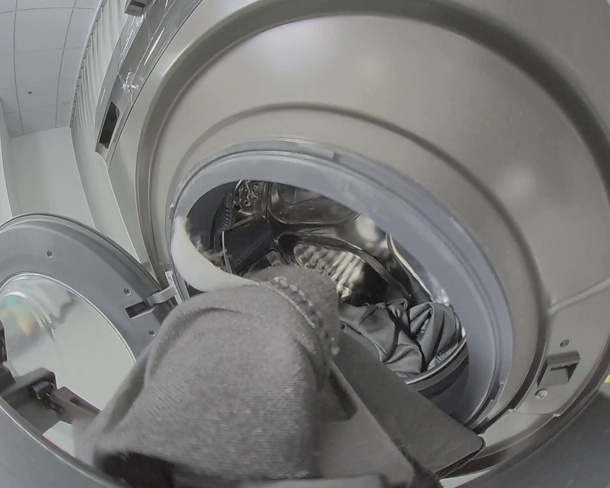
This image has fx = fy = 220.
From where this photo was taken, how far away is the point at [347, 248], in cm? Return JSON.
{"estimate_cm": 44.6}
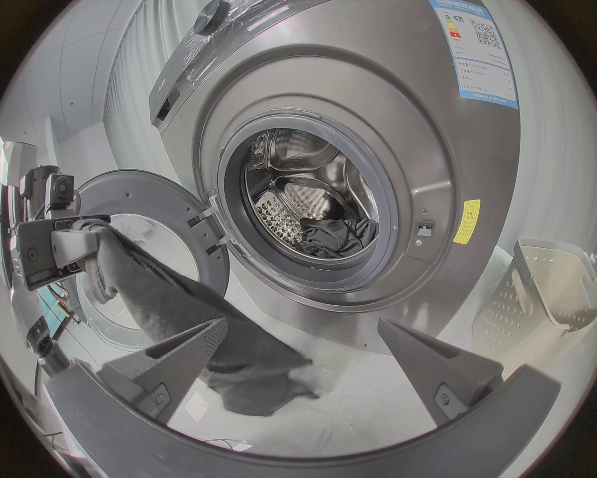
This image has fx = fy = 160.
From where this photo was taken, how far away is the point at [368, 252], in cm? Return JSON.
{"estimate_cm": 29.3}
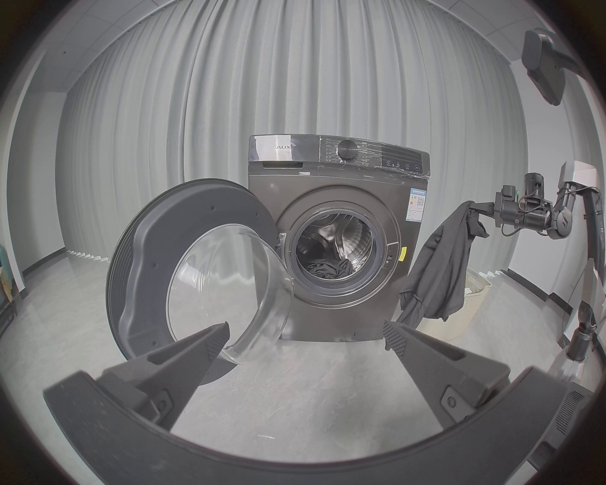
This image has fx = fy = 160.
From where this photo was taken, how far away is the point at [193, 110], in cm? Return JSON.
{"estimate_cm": 75.8}
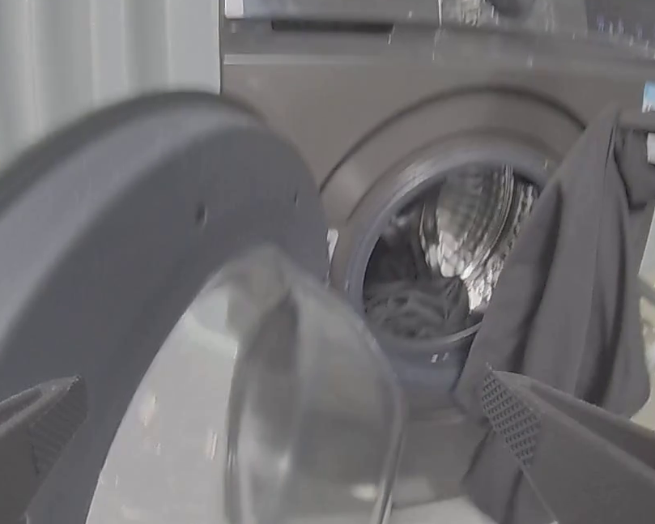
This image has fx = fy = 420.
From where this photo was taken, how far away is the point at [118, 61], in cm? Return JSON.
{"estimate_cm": 76.7}
